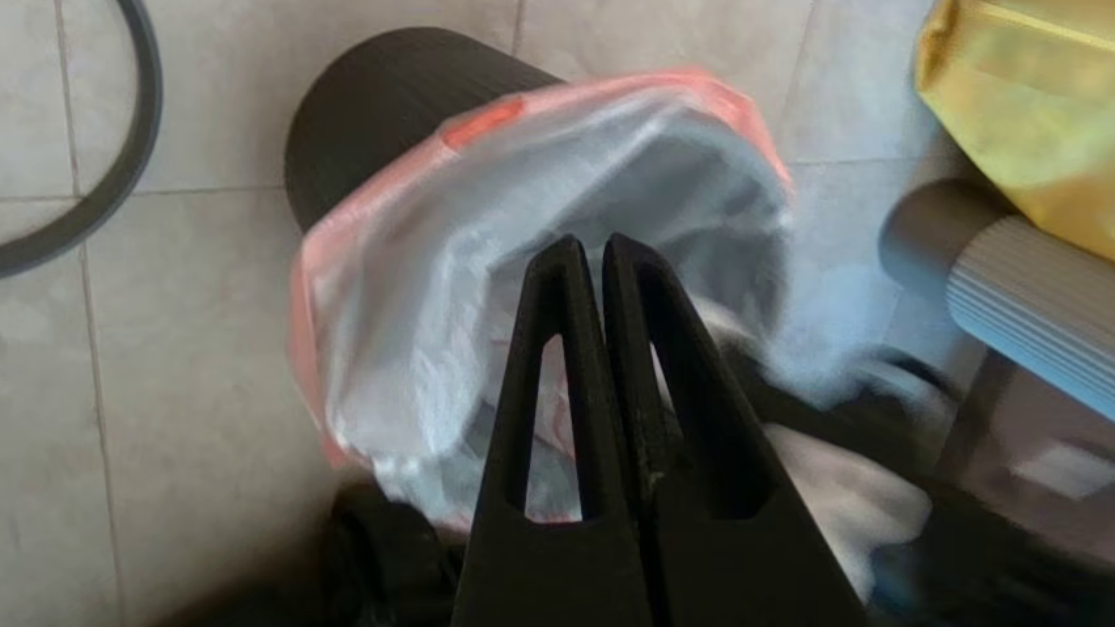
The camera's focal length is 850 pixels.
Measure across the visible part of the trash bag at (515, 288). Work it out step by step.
True size ≈ 26.1 cm
Opposite edges: (312, 413), (768, 133)
Apparent size = √((768 - 312)² + (413 - 133)²) = 535 px
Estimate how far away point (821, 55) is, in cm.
79.7
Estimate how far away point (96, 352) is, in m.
0.603
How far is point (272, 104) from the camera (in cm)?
57.8
